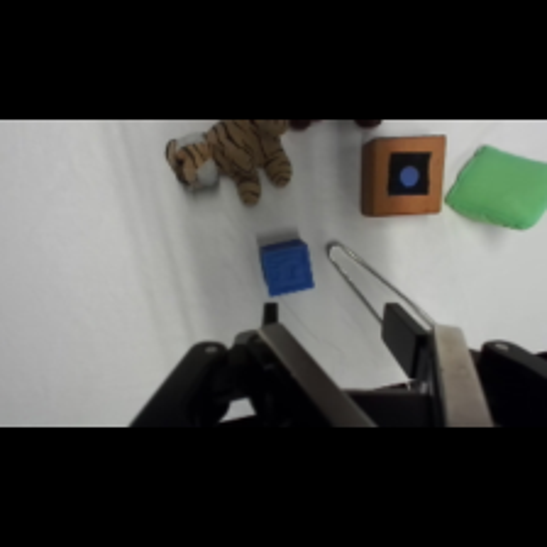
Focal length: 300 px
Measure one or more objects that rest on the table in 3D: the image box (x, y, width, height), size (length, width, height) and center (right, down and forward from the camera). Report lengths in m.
- tiger plush toy: [166, 120, 127, 85]; [0.128, 0.085, 0.066]; [-0.045, -0.122, 0.342] m
- brown wooden box: [361, 137, 86, 80]; [0.094, 0.089, 0.040]; [0.156, -0.117, 0.370] m

